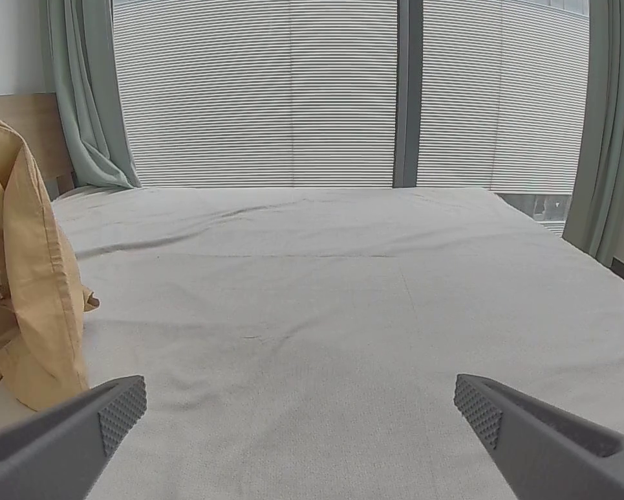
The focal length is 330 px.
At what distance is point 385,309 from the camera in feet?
2.001

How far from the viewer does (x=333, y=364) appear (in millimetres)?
482

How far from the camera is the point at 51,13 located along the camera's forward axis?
98.9cm

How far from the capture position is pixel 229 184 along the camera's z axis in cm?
152.5

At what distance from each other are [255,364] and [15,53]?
161.5 centimetres

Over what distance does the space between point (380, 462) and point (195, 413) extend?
233 mm

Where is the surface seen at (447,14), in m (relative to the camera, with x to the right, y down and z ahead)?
(0.603, -0.997, 1.176)

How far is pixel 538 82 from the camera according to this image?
4.172ft

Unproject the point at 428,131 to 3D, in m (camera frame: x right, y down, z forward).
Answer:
(0.522, -0.514, 1.384)

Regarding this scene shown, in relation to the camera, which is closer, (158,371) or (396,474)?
(396,474)

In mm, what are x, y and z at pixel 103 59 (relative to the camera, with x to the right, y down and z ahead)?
(-908, -805, 1145)

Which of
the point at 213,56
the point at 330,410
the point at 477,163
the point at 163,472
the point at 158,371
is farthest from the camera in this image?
the point at 477,163

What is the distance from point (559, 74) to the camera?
124.8 cm

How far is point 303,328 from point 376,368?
0.477ft

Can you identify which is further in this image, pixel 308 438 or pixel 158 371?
pixel 158 371

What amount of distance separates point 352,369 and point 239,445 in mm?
188

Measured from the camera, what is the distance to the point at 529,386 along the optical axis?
41.2cm

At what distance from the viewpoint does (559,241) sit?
0.869 m

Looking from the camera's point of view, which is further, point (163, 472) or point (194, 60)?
point (194, 60)

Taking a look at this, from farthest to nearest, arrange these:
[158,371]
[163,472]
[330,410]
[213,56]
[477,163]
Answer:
[477,163] > [213,56] > [158,371] > [330,410] > [163,472]

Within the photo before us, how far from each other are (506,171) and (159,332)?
158.8cm

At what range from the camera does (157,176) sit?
1481mm

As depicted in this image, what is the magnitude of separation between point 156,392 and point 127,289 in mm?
313
